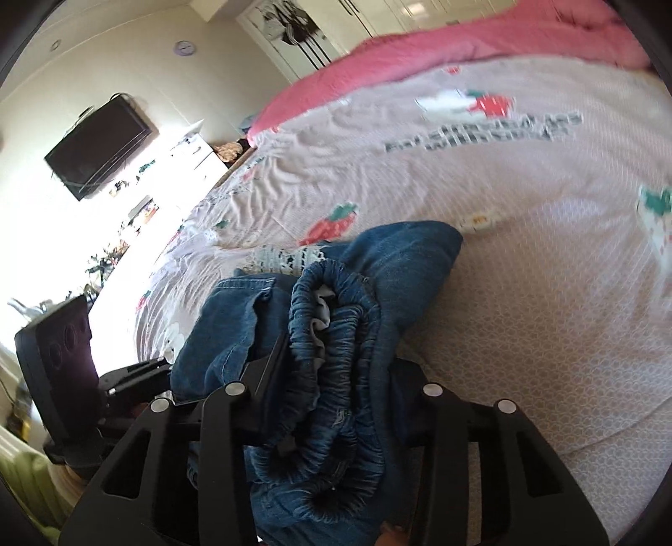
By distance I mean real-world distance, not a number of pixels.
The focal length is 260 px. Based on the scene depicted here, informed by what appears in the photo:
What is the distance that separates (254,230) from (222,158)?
168.9 cm

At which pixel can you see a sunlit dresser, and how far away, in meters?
(197, 155), 1.470 meters

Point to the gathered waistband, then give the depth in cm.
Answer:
(336, 357), 9.8 cm

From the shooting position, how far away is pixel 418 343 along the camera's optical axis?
12.8 cm

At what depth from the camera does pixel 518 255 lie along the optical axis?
0.119 metres

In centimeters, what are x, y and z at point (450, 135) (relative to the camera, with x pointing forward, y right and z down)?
(23.9, 13.3, -16.1)

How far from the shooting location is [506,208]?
0.144 m

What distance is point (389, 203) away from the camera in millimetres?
226

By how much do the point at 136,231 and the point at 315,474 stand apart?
173.9cm

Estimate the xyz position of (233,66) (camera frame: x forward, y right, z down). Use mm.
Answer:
(2012, -1138, -2383)

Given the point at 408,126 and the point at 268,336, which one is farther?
the point at 408,126

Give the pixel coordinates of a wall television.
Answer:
(98, 145)

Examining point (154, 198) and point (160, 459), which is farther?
point (154, 198)

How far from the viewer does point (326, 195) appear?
11.95 inches

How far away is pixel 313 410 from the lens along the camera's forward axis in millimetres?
89

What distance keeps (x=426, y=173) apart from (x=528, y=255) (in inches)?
5.43

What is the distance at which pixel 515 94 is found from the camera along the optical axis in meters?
0.219

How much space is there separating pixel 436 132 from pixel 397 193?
4.74 inches

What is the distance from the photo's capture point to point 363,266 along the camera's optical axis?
13.3 cm

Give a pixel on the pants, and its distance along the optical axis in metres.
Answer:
(402, 261), 0.120 metres

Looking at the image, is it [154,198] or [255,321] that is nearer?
[255,321]
